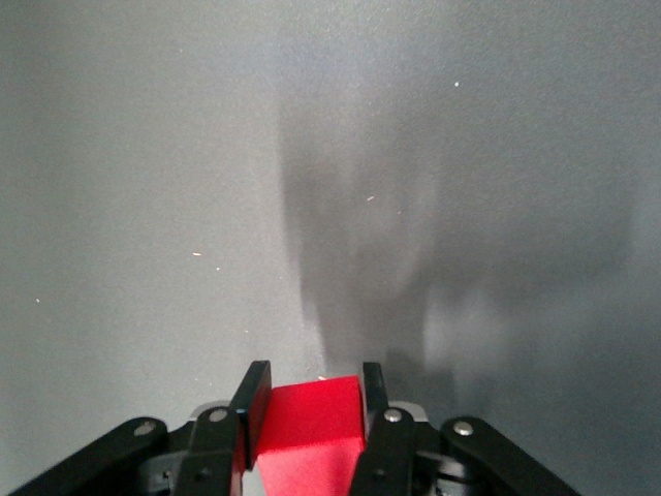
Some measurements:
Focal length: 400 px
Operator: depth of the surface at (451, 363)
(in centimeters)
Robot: From where the picture was taken, the surface at (451, 363) is about 17.7 cm away.
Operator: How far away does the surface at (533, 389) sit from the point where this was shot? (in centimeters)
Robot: The range from the camera to the surface at (533, 389) is 17.2 cm.
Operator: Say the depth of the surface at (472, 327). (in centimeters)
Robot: The surface at (472, 327) lies at roughly 17.0 cm from the camera.
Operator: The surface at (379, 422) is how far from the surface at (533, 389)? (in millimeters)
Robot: The distance from the surface at (533, 389) to the surface at (379, 422) is 95 mm.
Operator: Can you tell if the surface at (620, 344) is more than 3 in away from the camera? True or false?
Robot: True.
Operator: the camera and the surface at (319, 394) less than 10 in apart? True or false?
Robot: True.
